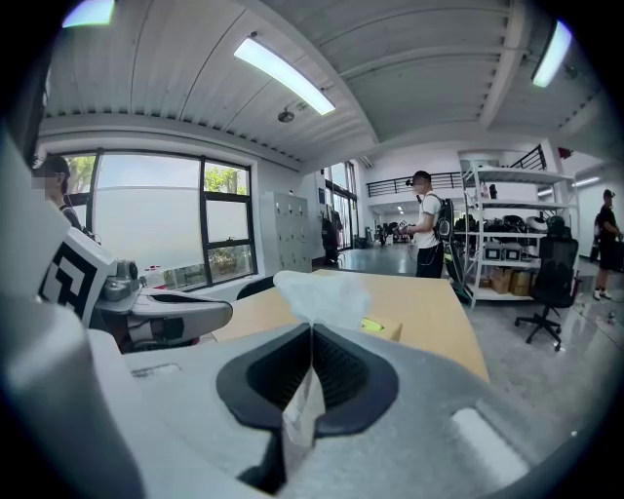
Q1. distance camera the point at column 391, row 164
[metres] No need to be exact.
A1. 4.2

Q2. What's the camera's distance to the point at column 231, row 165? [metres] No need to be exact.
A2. 2.2

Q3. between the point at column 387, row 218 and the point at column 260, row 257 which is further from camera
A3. point at column 387, row 218

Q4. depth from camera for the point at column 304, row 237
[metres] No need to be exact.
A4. 2.8

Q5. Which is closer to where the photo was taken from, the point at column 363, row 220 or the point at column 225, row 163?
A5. point at column 225, row 163

